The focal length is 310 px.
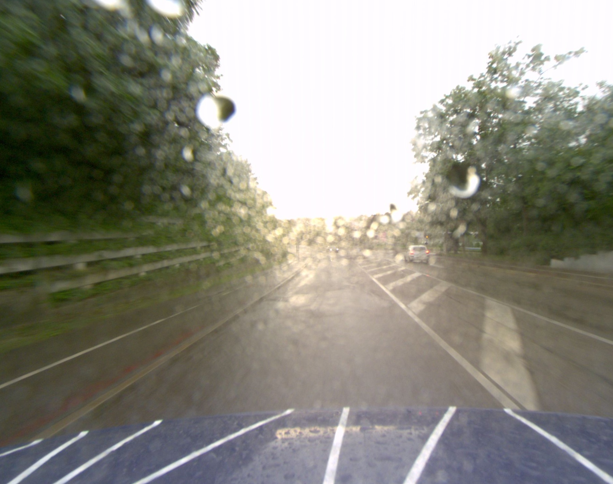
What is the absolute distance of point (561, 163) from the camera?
1236 centimetres

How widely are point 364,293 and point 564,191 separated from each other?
9835 mm

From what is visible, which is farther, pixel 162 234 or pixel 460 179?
pixel 460 179

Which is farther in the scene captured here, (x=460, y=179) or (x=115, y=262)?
(x=460, y=179)

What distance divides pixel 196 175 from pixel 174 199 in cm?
234

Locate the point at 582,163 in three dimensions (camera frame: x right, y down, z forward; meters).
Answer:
(11.22, -3.21, 11.43)

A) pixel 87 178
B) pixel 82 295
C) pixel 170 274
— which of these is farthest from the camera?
pixel 170 274

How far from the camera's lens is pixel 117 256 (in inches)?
410

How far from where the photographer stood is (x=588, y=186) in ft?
36.9

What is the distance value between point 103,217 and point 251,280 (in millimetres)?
6980

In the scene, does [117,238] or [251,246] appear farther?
[251,246]

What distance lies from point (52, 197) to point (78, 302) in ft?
10.7

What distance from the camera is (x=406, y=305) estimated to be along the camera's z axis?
8.28 metres

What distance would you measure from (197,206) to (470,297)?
46.1 ft

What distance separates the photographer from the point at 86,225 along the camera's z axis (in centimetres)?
892

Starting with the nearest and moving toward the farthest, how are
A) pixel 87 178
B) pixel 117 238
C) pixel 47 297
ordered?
pixel 47 297 → pixel 117 238 → pixel 87 178

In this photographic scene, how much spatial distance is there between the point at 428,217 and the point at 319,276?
945 inches

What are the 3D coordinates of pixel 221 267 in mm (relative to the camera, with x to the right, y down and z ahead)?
(-4514, 1436, 18271)

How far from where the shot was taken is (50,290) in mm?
7981

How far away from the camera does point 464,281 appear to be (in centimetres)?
1278

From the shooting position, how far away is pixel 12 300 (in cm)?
710

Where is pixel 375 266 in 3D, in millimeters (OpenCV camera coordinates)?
(5730, 1981, 24940)

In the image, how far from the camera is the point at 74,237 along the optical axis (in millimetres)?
9005
